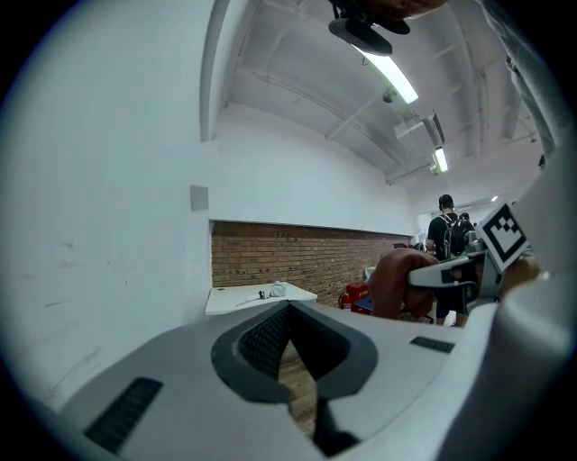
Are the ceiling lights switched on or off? The ceiling lights are switched on.
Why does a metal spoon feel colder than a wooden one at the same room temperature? Metal conducts heat away from your hand faster than wood does, so it feels colder.
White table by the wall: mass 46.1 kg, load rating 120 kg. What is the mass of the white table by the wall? The white table by the wall has a mass of 46.1 kg.
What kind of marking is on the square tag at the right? It has a blocky black-and-white pattern, like a fiducial marker.
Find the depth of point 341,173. 223 centimeters
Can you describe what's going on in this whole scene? This is a wide fisheye view of a room with white upper walls and a stretch of exposed brick, seen past a dark gripper in the foreground. A white table stands near the bricks, and a reddish-brown cloth hangs near some robotic equipment on the right. A person in dark clothes wearing a backpack stands in the background.
